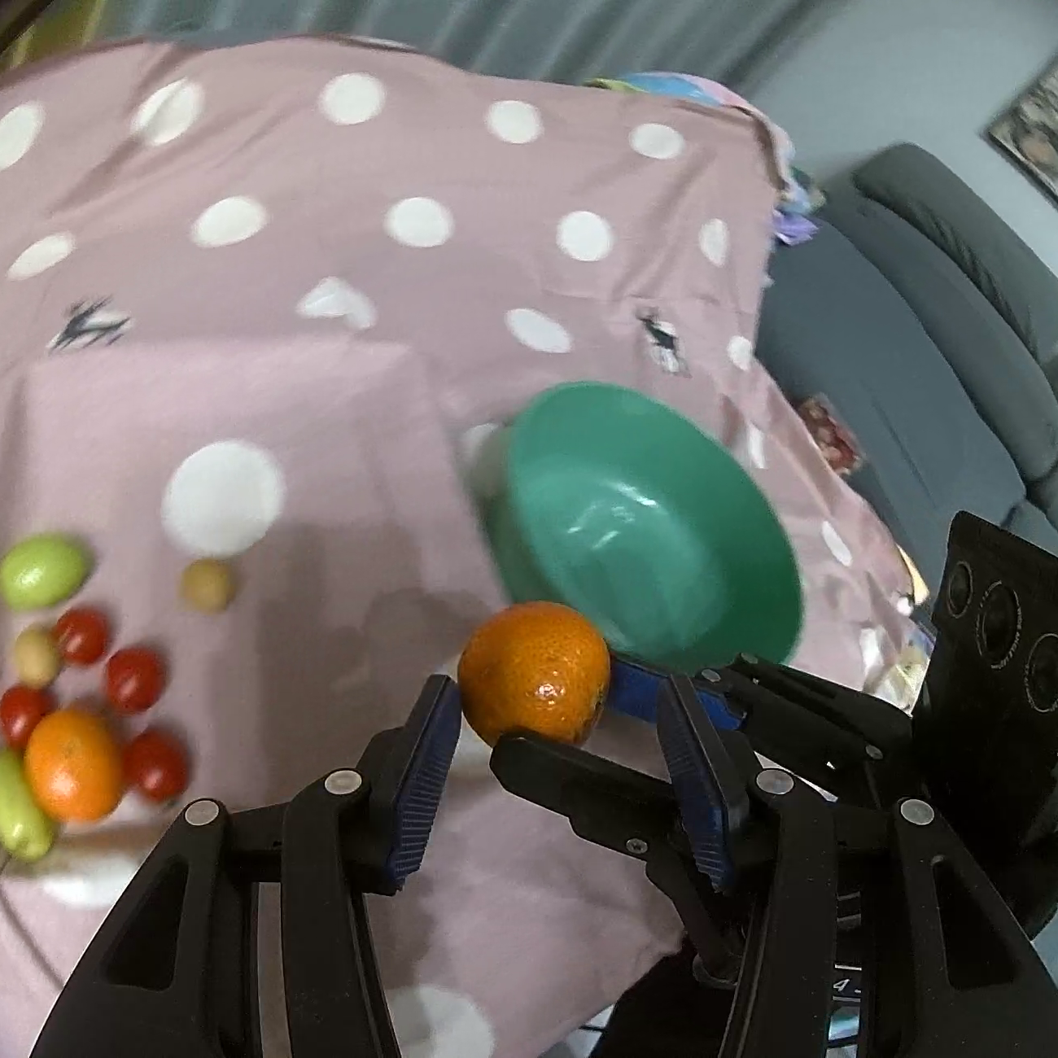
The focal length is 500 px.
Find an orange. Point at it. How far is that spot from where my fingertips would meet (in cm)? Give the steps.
Where the fingertips would meet: at (559, 686), depth ≈ 13.1 cm
Orange: at (535, 666), depth ≈ 11.5 cm
Ahead = object depth − fingertip depth = 11.5 − 13.1 = -1.6 cm
Right of the fingertips ≈ -0.6 cm
Down from the fingertips ≈ -0.9 cm
Straight-line distance = √(ahead² + right² + down²) = √((-1.6)² + (-0.6)² + (-0.9)²) = 1.9 cm
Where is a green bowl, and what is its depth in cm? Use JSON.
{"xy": [621, 516], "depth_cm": 35.8}
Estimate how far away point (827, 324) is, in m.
0.669
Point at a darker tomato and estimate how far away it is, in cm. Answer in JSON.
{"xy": [146, 681], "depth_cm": 14.9}
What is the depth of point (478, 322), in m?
0.409
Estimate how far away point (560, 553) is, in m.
0.312
